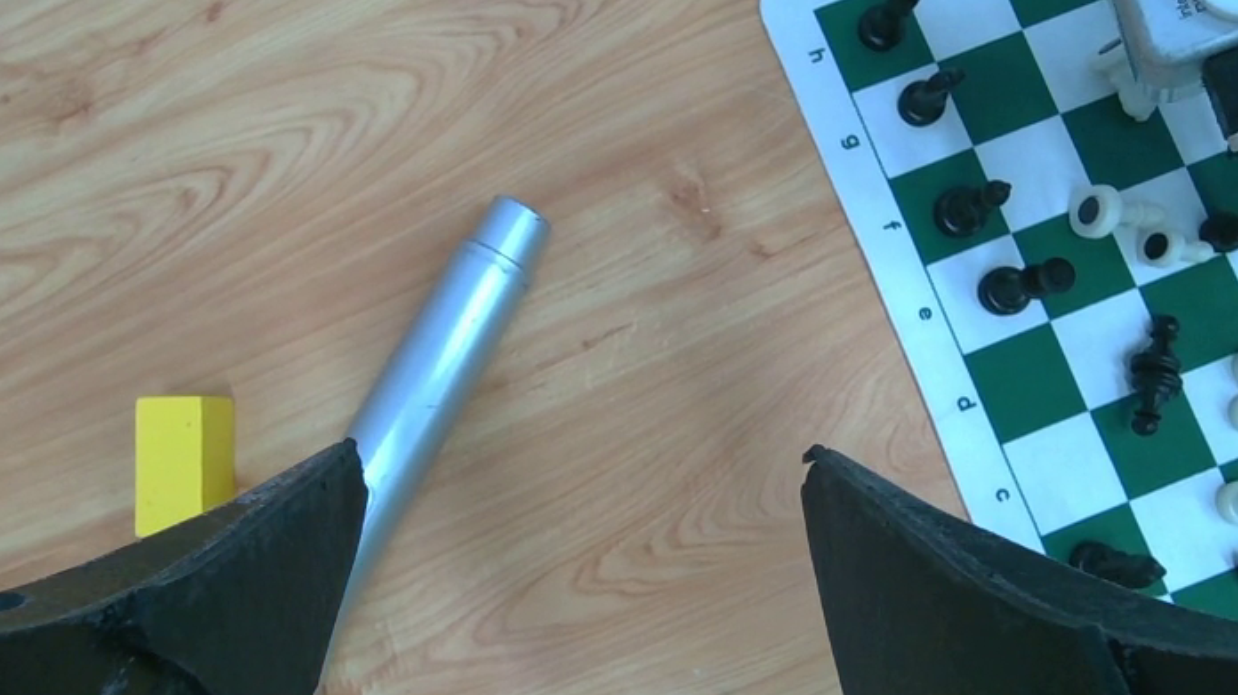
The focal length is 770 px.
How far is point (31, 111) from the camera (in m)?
0.308
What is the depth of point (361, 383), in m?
0.298
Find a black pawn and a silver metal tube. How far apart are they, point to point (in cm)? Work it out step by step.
Black pawn: pixel (1012, 285), depth ≈ 28.1 cm
Silver metal tube: pixel (417, 400), depth ≈ 26.7 cm
Gap in the image plane ≈ 22.0 cm
Depth gap = 28.1 - 26.7 = 1.4 cm
Total distance = sqrt(gap in the image plane^2 + depth gap^2) = sqrt(22.0^2 + 1.4^2) = 22.0 cm
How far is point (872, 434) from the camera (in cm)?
29.3
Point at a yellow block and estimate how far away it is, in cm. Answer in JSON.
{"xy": [185, 423], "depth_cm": 27.3}
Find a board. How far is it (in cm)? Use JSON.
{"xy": [1066, 480], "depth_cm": 28.9}
